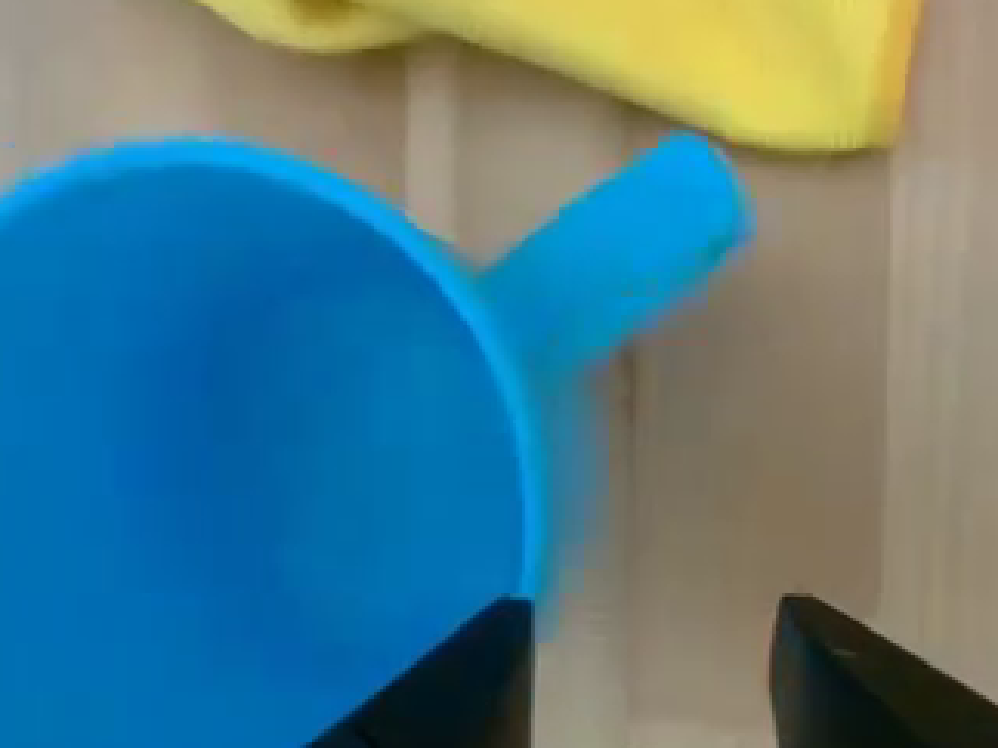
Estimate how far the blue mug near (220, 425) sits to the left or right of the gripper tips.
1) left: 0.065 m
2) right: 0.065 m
1
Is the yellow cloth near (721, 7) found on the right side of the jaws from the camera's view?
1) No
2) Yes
2
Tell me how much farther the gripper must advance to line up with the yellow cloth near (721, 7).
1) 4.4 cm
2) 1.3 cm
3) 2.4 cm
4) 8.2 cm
4
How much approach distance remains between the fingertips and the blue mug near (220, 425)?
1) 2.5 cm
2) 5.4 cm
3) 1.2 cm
2
